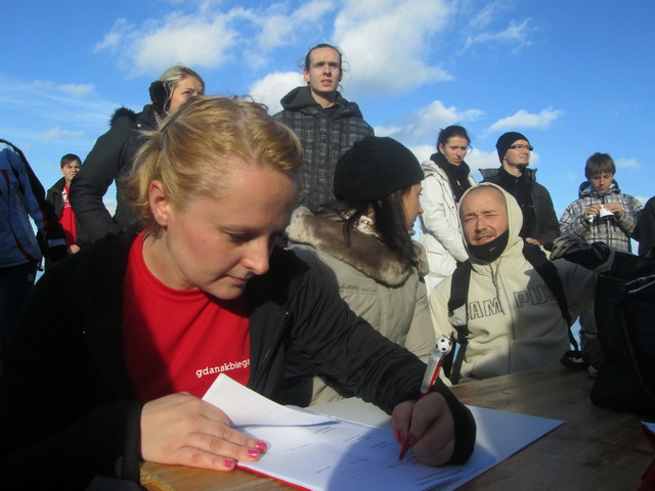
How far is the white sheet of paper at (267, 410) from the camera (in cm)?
110.1
